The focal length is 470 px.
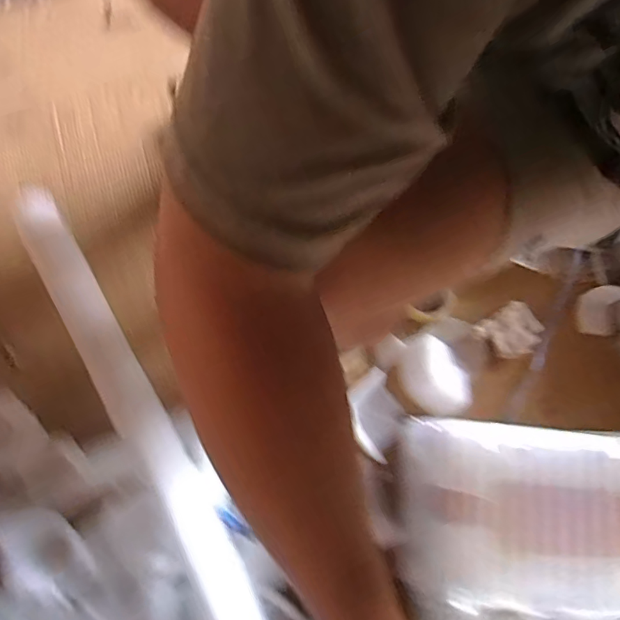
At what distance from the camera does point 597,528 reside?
633 mm

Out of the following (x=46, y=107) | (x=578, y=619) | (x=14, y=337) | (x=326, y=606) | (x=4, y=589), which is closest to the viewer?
(x=326, y=606)

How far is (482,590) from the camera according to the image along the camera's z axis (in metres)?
0.586

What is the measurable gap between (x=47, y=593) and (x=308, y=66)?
85.3 centimetres

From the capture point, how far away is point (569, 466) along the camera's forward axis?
2.046 feet

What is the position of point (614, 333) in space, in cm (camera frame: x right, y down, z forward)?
(54.3, 4.3, 85.5)

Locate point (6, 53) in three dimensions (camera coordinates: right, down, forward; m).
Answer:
(-0.609, -0.515, 0.927)

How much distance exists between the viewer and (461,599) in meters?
0.580

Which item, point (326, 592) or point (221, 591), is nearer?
point (326, 592)

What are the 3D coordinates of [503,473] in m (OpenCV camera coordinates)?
(0.254, 0.215, 0.624)

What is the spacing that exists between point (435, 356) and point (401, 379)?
7.7cm

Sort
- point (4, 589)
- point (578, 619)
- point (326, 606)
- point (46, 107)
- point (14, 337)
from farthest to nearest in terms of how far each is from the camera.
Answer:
point (46, 107)
point (14, 337)
point (4, 589)
point (578, 619)
point (326, 606)

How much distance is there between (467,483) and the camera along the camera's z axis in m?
0.620

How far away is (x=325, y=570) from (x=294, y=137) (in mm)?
239

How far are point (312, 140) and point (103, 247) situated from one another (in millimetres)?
785

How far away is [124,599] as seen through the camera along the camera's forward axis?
0.713m

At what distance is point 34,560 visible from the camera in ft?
2.374

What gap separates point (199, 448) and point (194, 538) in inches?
5.77

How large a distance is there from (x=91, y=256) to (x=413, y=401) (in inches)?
25.03

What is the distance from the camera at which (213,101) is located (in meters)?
0.175

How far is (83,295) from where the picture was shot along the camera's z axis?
2.748ft

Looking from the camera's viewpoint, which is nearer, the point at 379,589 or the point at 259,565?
the point at 379,589

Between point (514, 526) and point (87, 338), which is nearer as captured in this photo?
point (514, 526)
